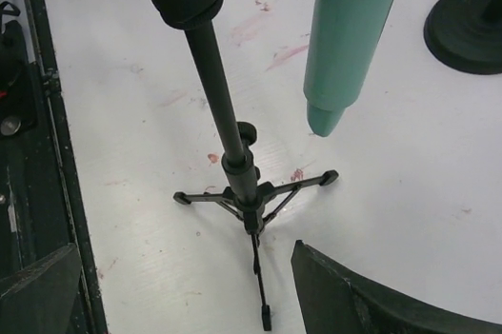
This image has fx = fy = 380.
When the mint green microphone located at (353, 2) and the tripod stand located at (189, 1) are compared by distance to the fingertips, the closer is the tripod stand.
With respect to the fingers, the round stand located at (463, 26) is located on the right.
The along-axis distance from the fingertips to the round stand located at (463, 26) works out to 30.0 centimeters.
